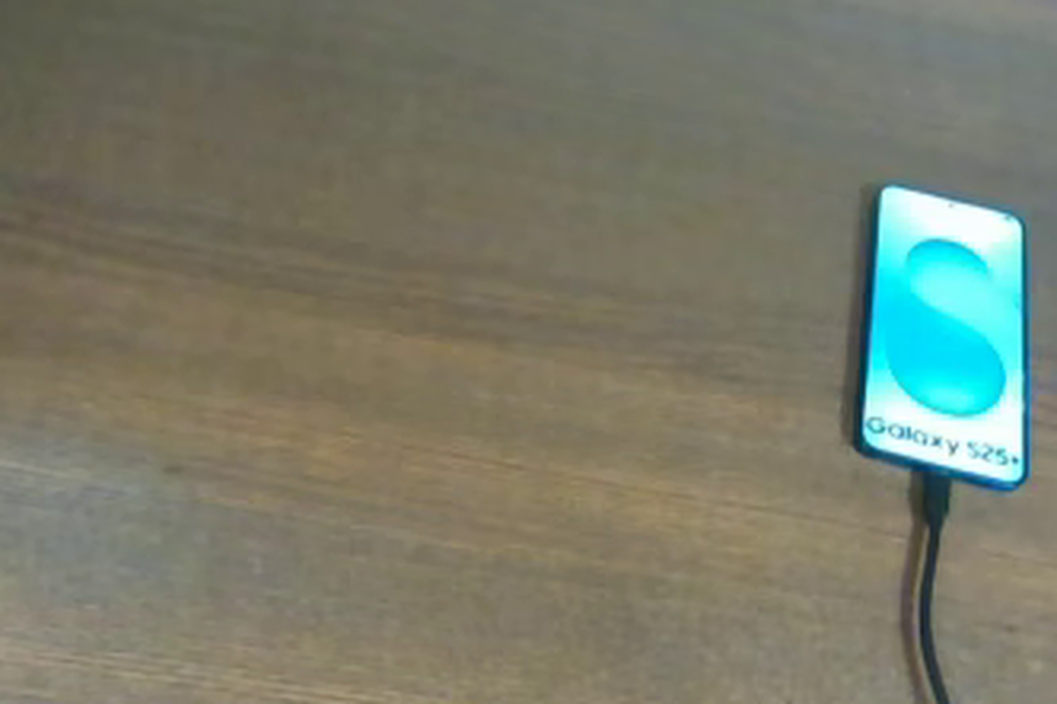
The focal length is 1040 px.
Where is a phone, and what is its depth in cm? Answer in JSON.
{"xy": [943, 422], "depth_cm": 45.7}
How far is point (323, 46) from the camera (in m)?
0.530
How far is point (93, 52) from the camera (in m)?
0.513
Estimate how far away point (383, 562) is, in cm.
41.0
